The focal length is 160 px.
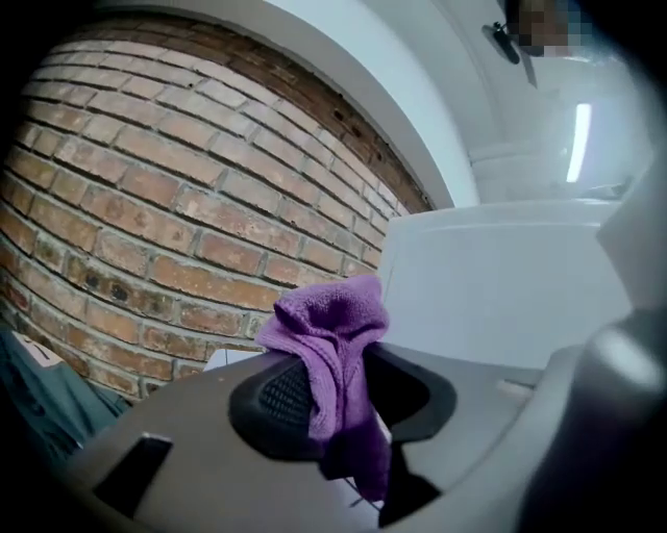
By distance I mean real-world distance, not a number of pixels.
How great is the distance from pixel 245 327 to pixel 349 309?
0.267 m

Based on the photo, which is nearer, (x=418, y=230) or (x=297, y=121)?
(x=418, y=230)

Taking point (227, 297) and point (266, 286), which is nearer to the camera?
point (227, 297)

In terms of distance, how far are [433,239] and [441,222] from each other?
0.021 metres

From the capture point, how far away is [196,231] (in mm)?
206

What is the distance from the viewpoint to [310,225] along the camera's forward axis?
1.106ft

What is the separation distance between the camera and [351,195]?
1.343 feet

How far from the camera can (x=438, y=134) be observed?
53.6cm

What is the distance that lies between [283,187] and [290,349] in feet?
1.022

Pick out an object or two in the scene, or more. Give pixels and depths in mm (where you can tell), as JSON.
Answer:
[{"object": "brick wall", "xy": [157, 197]}, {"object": "cloth", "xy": [328, 334], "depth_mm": 80}]

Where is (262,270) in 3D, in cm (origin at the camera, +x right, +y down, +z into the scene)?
(-13.7, 1.0, 27.9)

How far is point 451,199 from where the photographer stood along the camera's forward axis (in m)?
0.605

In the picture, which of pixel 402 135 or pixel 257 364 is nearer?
pixel 257 364

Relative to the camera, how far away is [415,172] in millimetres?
549

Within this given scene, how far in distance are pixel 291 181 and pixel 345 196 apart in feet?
0.495

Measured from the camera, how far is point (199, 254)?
211 mm

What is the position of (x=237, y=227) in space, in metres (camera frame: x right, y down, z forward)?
(-0.173, -0.066, 0.247)

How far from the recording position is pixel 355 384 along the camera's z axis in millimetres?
75
